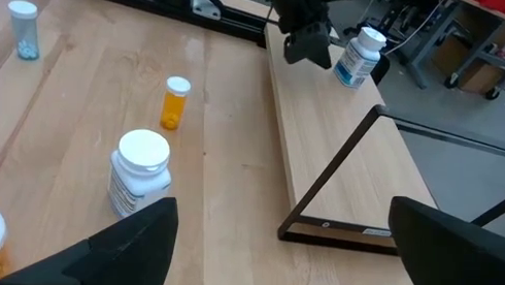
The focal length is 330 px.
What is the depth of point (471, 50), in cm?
305.5
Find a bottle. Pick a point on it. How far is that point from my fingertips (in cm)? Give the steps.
Where the fingertips would meet: pixel (283, 209), depth: about 10.9 cm
Bottle: pixel (358, 57), depth: about 51.5 cm
Forward = object depth - fingertip depth = 51.5 - 10.9 = 40.6 cm
Right of the fingertips: about 15.6 cm
Down from the fingertips: about -16.6 cm
Total distance = sqrt(forward^2 + right^2 + down^2) = sqrt(40.6^2 + 15.6^2 + (-16.6)^2) = 46.6 cm
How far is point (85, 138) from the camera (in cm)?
34.7
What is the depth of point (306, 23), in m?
0.42
